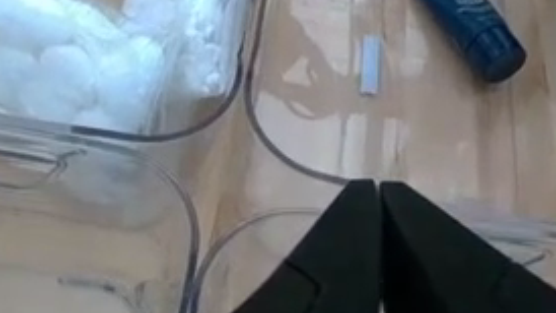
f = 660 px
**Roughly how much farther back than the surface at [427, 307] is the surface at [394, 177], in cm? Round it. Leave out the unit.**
27

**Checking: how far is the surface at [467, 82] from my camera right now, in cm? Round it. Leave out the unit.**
38

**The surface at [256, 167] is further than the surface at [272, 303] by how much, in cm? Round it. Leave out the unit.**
26

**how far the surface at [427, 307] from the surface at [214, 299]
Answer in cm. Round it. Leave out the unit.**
23

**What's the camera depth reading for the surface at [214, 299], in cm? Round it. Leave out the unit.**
30

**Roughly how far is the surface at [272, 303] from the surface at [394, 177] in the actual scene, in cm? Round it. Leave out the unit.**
28

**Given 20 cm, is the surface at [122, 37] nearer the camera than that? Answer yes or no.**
No

